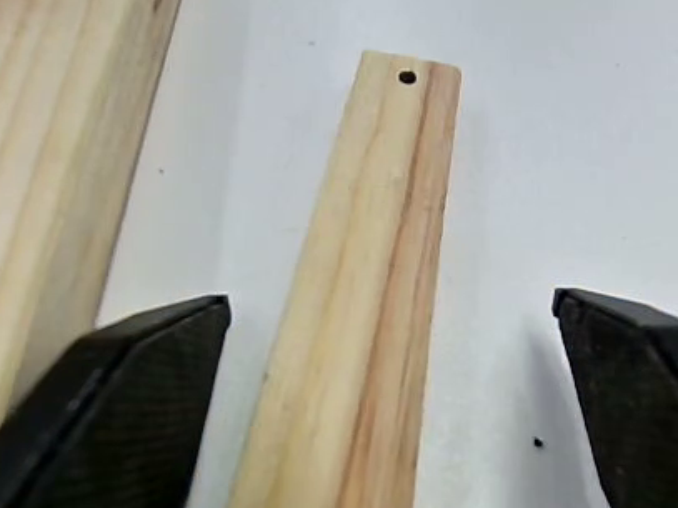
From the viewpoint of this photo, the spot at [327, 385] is 9 centimetres away.
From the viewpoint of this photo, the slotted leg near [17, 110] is 11 centimetres away.
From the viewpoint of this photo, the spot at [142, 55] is 13 centimetres away.
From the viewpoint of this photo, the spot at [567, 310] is 9 centimetres away.
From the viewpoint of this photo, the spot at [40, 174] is 10 centimetres away.
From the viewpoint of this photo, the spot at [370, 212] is 10 centimetres away.
